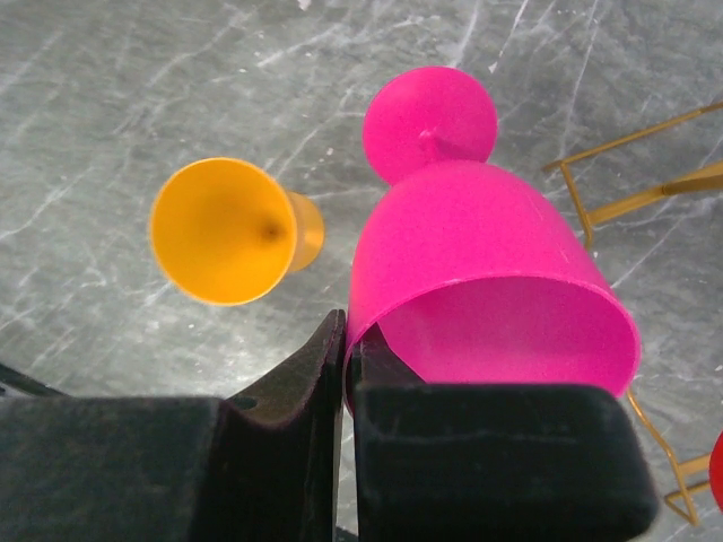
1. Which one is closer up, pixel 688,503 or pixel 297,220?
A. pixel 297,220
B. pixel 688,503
A
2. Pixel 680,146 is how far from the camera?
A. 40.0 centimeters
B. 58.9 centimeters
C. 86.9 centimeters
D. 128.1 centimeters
A
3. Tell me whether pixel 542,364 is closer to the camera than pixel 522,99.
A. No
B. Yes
B
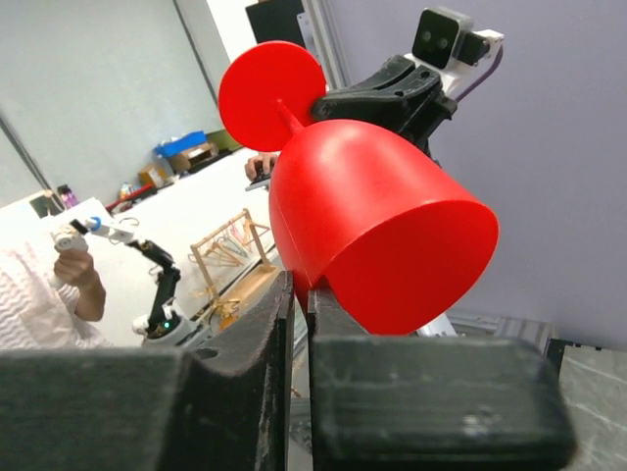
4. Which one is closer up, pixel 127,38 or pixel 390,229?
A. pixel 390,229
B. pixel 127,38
A
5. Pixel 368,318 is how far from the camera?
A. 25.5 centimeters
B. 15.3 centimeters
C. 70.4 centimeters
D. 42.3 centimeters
B
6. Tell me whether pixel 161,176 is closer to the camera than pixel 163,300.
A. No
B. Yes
A
